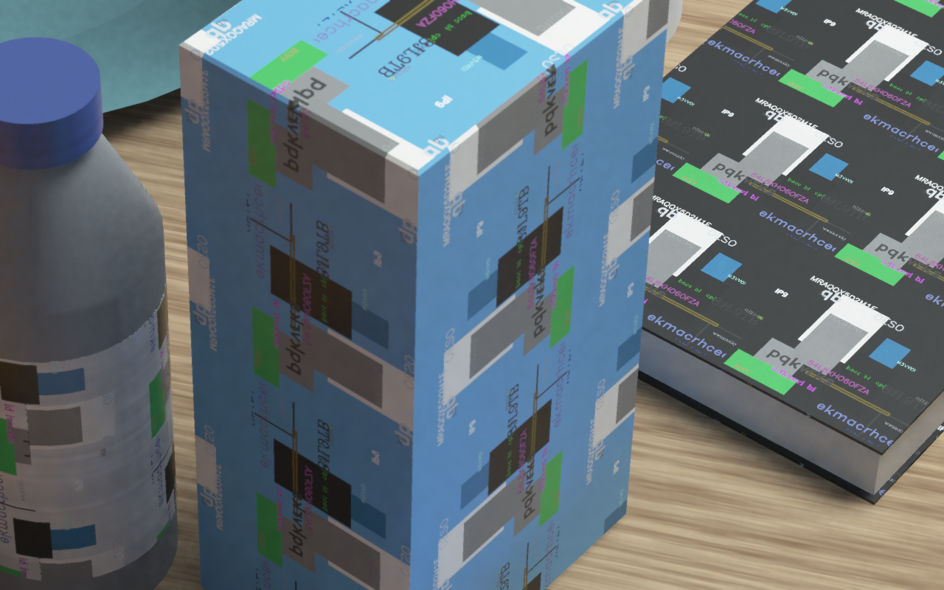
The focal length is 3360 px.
depth to the point at (765, 12): 0.966 metres.
the point at (754, 177) depth from viewpoint: 0.912 metres.
the point at (674, 175) depth from viewpoint: 0.912 metres.
camera-to-point at (183, 293) distance: 0.900 metres.
direct distance the point at (186, 338)–the point at (754, 409): 0.151 metres.
lens-to-point at (771, 422) distance: 0.859 metres.
the point at (186, 338) depth estimate: 0.887 metres.
the point at (754, 409) depth estimate: 0.861 metres.
